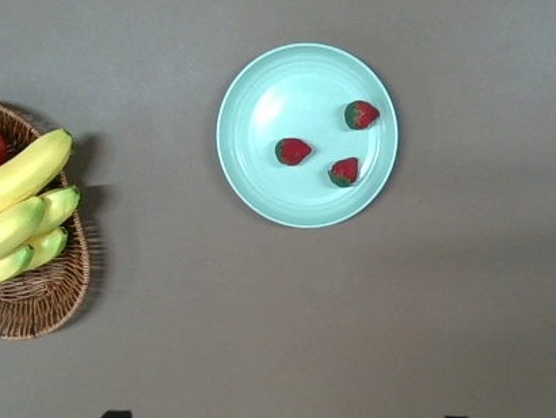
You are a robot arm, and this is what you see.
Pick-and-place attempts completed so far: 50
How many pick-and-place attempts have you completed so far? I have completed 50 pick-and-place attempts so far.
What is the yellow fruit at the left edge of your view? It is a bunch of bananas.
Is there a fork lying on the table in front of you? No, I don't see a fork on the table.
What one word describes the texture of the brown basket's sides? Woven
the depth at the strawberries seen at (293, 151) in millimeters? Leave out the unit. 580
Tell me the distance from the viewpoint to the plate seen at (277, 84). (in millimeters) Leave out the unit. 594
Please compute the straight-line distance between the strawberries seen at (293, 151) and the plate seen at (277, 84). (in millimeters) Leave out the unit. 78
